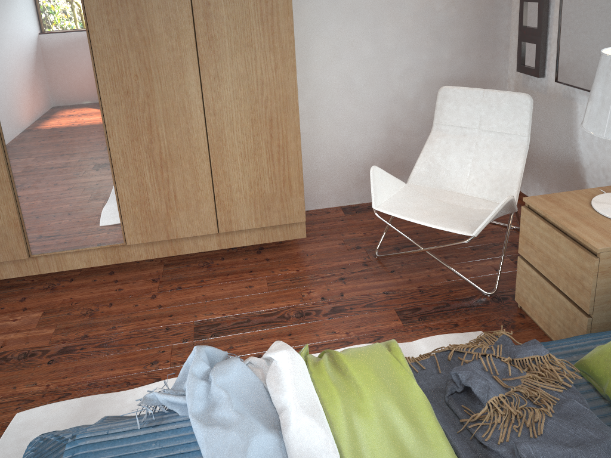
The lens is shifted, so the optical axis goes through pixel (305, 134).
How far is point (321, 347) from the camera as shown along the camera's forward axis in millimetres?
2068

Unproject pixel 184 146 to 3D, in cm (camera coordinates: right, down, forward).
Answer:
(-56, 5, 241)

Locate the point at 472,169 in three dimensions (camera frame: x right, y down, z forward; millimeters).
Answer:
(870, 183, 2717)

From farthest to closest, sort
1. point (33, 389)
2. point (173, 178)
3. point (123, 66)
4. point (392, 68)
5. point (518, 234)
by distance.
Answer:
point (392, 68) → point (518, 234) → point (173, 178) → point (123, 66) → point (33, 389)

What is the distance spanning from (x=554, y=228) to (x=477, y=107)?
0.94m

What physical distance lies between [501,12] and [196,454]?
280 centimetres

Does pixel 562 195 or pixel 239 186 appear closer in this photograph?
pixel 562 195

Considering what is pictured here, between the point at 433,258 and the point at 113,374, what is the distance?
61.6 inches

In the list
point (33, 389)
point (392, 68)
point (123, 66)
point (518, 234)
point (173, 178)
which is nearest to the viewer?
point (33, 389)

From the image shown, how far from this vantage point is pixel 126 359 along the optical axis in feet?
6.78

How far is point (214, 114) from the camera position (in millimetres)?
2398

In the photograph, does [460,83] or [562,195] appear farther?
[460,83]

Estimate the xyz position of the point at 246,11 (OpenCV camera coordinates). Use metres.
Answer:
(-0.26, -0.54, 2.29)

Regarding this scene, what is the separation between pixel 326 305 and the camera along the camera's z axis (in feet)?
7.65

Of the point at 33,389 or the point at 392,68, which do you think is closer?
the point at 33,389

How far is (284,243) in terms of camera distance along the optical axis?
9.51ft

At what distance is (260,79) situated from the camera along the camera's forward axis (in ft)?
7.84

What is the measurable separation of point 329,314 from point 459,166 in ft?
3.47

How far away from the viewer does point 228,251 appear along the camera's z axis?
2.84m

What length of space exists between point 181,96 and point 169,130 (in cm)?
17

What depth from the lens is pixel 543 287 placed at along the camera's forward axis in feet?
6.59

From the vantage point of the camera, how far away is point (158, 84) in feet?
7.60

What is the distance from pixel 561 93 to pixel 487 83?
0.54 m
